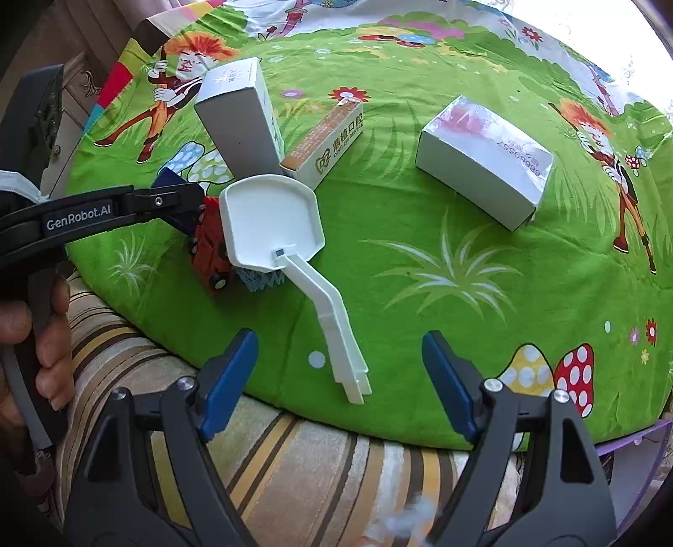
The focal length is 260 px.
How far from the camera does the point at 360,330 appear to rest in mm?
142

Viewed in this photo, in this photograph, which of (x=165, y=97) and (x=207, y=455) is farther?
(x=165, y=97)

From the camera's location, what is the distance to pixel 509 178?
0.127 metres

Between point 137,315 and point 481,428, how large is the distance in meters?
0.229

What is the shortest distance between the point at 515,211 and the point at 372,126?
12.9 centimetres

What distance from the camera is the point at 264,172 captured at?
16.8cm

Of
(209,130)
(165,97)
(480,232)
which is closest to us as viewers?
(209,130)

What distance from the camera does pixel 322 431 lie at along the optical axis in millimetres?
124

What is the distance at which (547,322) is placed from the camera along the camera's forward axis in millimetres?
128

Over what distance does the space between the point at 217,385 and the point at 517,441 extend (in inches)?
6.85

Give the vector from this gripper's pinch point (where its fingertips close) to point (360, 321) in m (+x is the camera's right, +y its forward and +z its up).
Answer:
(0.010, 0.014, 0.003)

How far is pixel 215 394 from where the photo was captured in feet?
0.222

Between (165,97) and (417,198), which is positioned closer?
(417,198)

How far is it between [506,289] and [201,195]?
205 millimetres

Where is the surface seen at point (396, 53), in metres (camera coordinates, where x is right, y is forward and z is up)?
(0.070, 0.244, 0.263)

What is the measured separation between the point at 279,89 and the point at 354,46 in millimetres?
137

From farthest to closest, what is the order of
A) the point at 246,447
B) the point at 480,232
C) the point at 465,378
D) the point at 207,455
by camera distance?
1. the point at 480,232
2. the point at 246,447
3. the point at 465,378
4. the point at 207,455

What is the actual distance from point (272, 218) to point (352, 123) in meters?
0.099

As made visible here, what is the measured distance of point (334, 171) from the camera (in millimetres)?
180

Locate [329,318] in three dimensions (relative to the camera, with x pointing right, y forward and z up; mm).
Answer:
(-5, 120, -27)

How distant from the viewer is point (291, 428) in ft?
0.398

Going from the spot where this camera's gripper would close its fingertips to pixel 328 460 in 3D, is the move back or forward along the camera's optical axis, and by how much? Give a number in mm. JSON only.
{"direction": "back", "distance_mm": 27}

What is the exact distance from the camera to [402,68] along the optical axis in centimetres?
22.8

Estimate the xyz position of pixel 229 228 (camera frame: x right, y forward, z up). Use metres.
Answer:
(-0.048, 0.104, 0.014)

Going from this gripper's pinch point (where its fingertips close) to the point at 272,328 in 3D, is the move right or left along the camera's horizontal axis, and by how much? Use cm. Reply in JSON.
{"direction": "left", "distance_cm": 4.1}

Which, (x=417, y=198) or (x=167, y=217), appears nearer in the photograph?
(x=167, y=217)

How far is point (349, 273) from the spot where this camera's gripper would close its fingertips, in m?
0.038
